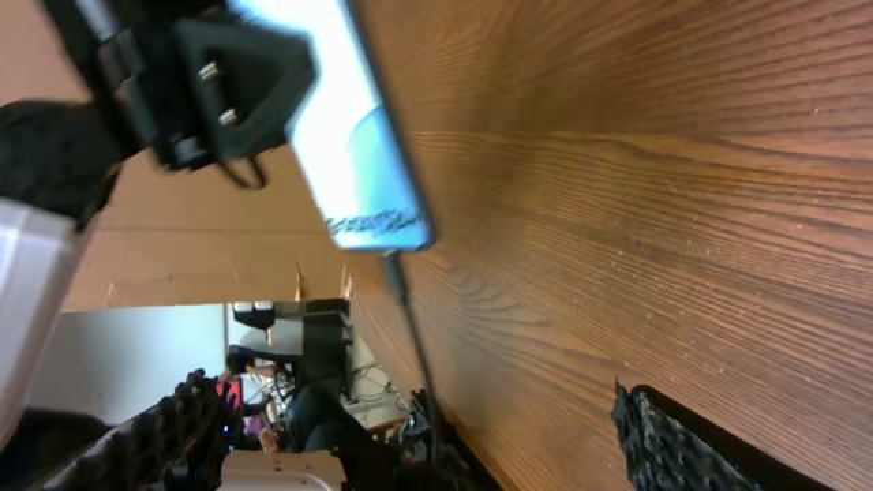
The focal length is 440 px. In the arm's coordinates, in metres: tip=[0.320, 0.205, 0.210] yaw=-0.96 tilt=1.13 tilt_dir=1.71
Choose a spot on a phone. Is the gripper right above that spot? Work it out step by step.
Phone: pixel (341, 128)
Going straight down, the gripper lands: right of the picture
Offset right in the picture ≈ -0.092 m
Offset up in the picture ≈ 0.081 m
Picture right, in the arm's axes = (cos(yaw), sin(yaw)) = (cos(-0.96), sin(-0.96)) = (0.574, -0.819)
Picture up, in the arm's axes = (-sin(yaw), cos(yaw)) = (0.819, 0.574)
Move = offset right × picture right + offset up × picture up = -0.092 × (0.574, -0.819) + 0.081 × (0.819, 0.574) = (0.014, 0.122) m
Goal = tip + move = (0.320, 0.205) + (0.014, 0.122) = (0.334, 0.327) m
Distance to move = √(0.014² + 0.122²) = 0.123 m
Lined up (within 0.02 m)? 0.123 ≥ 0.02, so no
